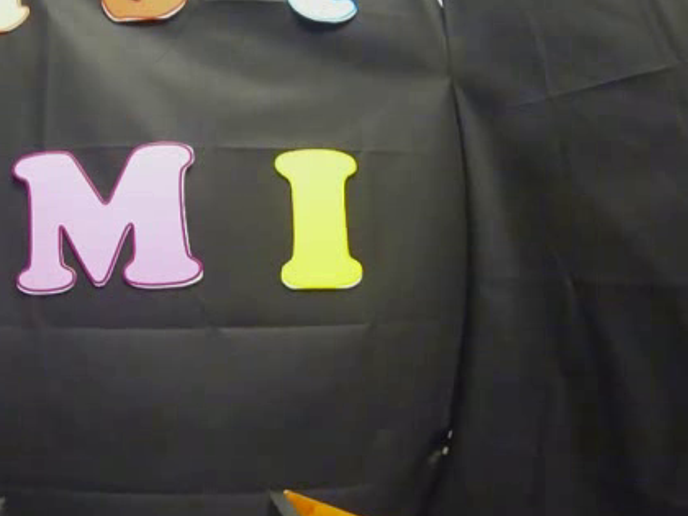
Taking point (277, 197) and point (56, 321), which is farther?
point (277, 197)

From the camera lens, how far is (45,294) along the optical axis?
0.848 meters

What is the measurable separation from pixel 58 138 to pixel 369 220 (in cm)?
62.3

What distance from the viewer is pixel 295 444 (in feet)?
3.136

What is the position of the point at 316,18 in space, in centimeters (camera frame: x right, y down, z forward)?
(-1.6, -58.4, 106.0)

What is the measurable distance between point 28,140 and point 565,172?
3.253 ft

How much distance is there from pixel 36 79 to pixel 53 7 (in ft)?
0.706

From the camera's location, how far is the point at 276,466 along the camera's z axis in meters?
0.941

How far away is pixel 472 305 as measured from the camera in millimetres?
1073

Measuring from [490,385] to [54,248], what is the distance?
88.8cm

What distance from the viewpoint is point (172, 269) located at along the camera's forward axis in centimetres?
92.2

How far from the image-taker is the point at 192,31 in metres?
0.988

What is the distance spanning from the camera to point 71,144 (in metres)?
0.894

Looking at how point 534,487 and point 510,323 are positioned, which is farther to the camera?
point 510,323

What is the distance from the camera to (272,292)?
969mm

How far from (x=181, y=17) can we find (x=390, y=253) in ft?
2.278

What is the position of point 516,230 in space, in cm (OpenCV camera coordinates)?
(33.7, -6.1, 99.4)

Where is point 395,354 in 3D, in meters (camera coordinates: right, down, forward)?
(0.107, 0.208, 1.031)

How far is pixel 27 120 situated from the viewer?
0.873m

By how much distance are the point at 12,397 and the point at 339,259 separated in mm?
682
